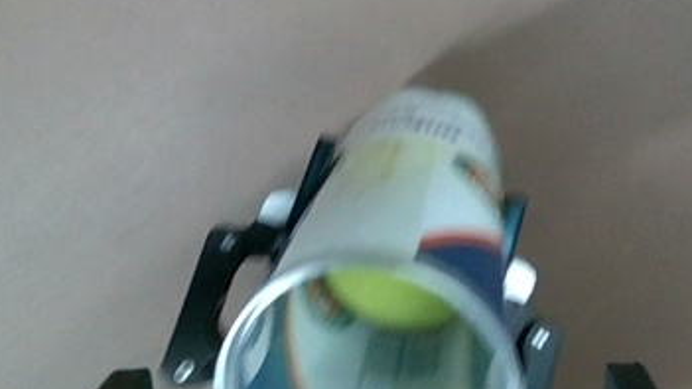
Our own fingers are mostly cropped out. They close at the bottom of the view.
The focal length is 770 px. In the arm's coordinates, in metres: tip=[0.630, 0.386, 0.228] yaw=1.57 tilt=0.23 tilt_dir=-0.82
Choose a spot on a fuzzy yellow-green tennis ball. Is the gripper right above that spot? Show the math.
Fuzzy yellow-green tennis ball: pixel (377, 295)
Going straight down, the gripper lands at: (482, 99)
Error right in the image ~ -0.013 m
Error up in the image ~ -0.010 m
Image right, in the arm's axes = (cos(yaw), sin(yaw)) = (cos(1.57), sin(1.57)) = (0.001, 1.000)
Image up, in the arm's axes = (-sin(yaw), cos(yaw)) = (-1.000, 0.001)
Move = error right * image right + error up * image up = -0.013 * (0.001, 1.000) + (-0.010) * (-1.000, 0.001) = (0.010, -0.013) m
Goal = tip + move = (0.630, 0.386) + (0.010, -0.013) = (0.640, 0.373) m
Length of the move = sqrt(0.010**2 + (-0.013)**2) = 0.016 m
Lined up (within 0.02 m)? 0.016 < 0.02, so yes
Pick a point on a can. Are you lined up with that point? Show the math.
Can: pixel (369, 382)
Going straight down, the gripper lands at: (482, 99)
Error right in the image ~ -0.013 m
Error up in the image ~ -0.029 m
Image right, in the arm's axes = (cos(yaw), sin(yaw)) = (cos(1.57), sin(1.57)) = (0.001, 1.000)
Image up, in the arm's axes = (-sin(yaw), cos(yaw)) = (-1.000, 0.001)
Move = error right * image right + error up * image up = -0.013 * (0.001, 1.000) + (-0.029) * (-1.000, 0.001) = (0.029, -0.013) m
Goal = tip + move = (0.630, 0.386) + (0.029, -0.013) = (0.659, 0.373) m
Length of the move = sqrt(0.029**2 + (-0.013)**2) = 0.032 m
Lined up (within 0.02 m)? 0.032 >= 0.02, so no
